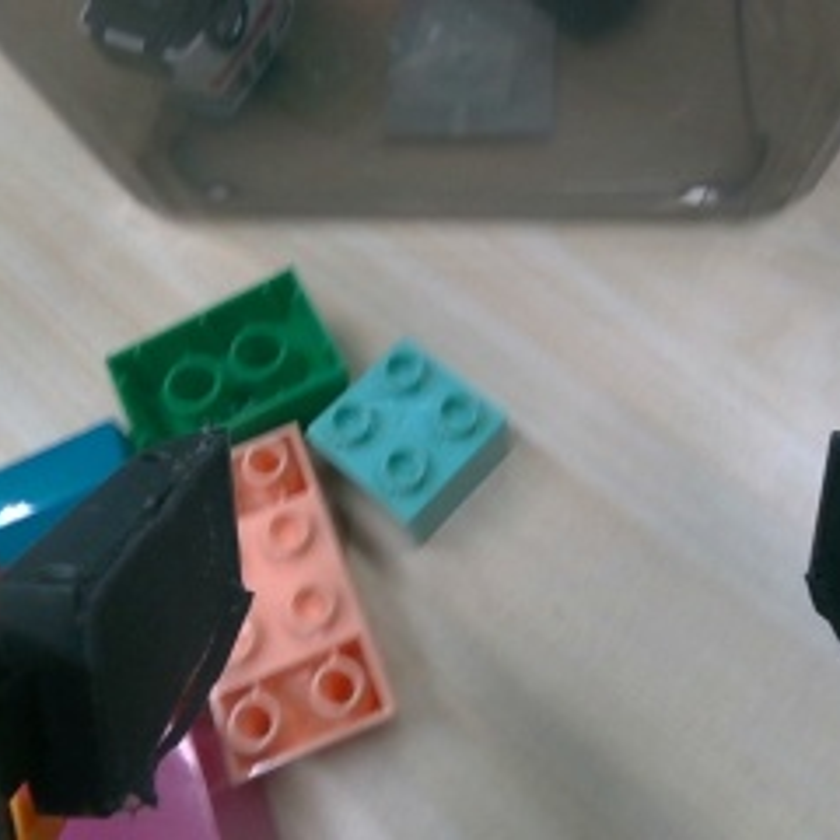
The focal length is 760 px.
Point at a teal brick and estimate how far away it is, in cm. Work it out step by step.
Pixel: (411, 432)
Edges: (358, 383), (471, 488)
Apparent span = sqrt((471 - 358)^2 + (488 - 383)^2) = 154 px
Physical span ≈ 3.4 cm
Distance = focal length * physical span / apparent span = 760 * 3.4 / 154 = 16.8 cm
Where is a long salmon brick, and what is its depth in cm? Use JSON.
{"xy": [302, 614], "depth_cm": 14.7}
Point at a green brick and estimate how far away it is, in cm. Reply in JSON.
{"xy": [229, 365], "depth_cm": 17.8}
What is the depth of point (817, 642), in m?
0.156
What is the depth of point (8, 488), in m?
0.152
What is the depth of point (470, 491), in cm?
17.6
